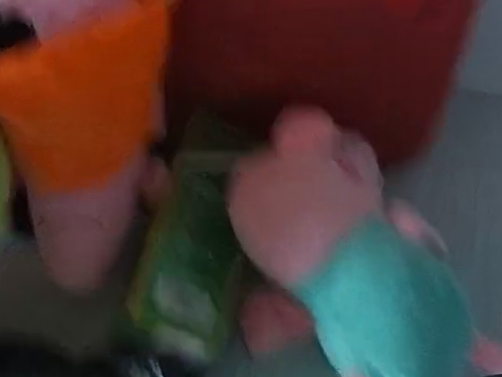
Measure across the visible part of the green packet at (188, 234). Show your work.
Real span ≈ 5.3 cm
Edges: (153, 223), (241, 251)
Span in pixels = √((241 - 153)² + (251 - 223)²) = 92 px
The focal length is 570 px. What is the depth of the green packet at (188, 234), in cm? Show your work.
Depth = focal length · real span / span in pixels = 570 · 5.3 / 92 = 32.8 cm
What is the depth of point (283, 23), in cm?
31.5
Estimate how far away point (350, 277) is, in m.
0.29
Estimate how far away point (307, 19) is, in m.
0.31
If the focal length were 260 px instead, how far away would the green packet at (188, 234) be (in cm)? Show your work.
Depth = focal length · real span / span in pixels = 260 · 5.3 / 92 = 15.0 cm
